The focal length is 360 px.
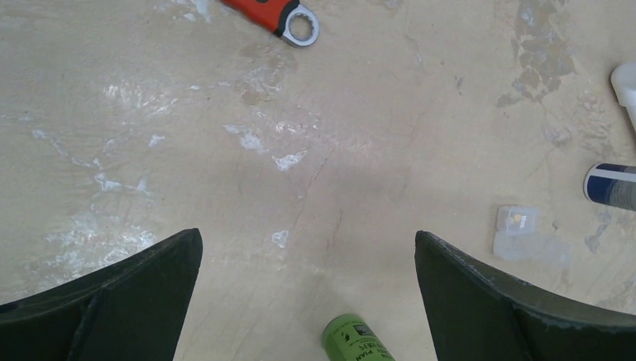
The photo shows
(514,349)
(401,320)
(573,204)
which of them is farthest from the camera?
(573,204)

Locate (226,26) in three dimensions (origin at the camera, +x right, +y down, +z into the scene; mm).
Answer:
(-73, -122, 282)

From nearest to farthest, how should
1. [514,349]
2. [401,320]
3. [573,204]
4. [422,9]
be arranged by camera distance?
1. [514,349]
2. [422,9]
3. [401,320]
4. [573,204]

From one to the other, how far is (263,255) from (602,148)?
1.424 ft

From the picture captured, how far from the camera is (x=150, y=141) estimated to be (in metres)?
0.28

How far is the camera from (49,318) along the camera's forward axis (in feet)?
0.22

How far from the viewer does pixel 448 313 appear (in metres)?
0.11

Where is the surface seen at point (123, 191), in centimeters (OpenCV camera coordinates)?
(-15.2, 0.9, 28.1)

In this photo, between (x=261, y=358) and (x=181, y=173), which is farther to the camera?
(x=261, y=358)

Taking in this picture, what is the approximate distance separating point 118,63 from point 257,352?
0.909 feet

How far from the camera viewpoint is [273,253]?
328mm

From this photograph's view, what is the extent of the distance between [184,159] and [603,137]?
486 millimetres

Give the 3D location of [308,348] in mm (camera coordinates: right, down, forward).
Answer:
(-10, 168, 357)

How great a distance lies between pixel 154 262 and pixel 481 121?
357 millimetres

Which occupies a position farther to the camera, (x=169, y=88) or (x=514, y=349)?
(x=169, y=88)

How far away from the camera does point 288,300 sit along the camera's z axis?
341 mm

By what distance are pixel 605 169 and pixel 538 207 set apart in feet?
0.31

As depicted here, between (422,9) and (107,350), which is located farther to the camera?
(422,9)

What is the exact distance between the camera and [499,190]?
396 millimetres

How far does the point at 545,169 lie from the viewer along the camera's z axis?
41.2 cm

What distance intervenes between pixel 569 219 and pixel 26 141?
56.1 cm

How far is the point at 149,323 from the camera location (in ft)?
0.34

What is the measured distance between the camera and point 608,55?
0.41m
